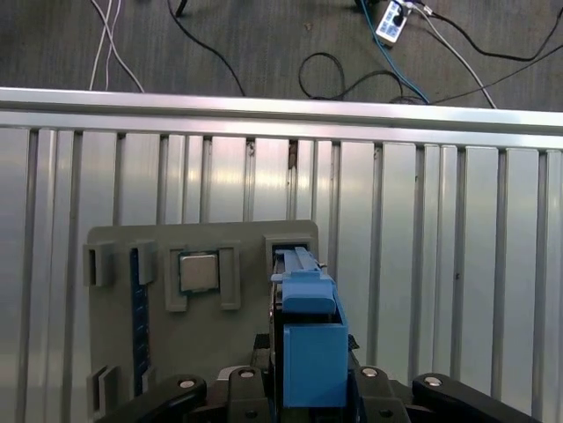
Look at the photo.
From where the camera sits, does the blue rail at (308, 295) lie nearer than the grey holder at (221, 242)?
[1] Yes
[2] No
1
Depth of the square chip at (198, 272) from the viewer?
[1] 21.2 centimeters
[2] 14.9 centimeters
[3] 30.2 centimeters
3
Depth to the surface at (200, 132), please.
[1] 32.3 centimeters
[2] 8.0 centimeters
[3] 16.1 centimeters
1
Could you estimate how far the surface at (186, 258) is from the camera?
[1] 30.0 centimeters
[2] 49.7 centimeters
1
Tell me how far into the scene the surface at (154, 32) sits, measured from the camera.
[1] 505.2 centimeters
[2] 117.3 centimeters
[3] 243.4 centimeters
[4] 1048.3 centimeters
2
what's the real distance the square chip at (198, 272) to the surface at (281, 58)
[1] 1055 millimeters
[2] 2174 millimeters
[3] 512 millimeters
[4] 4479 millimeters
1
